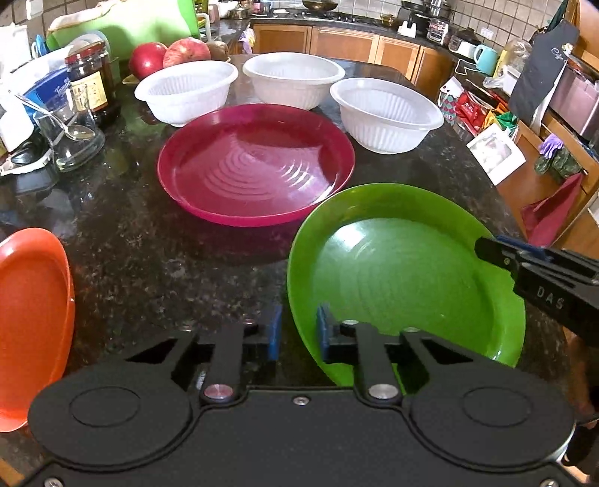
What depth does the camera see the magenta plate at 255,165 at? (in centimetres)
26.1cm
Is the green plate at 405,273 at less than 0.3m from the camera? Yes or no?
yes
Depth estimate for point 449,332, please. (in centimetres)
16.4cm
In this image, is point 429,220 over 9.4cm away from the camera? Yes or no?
yes
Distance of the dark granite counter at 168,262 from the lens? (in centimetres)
19.1cm
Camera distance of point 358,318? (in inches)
6.6in
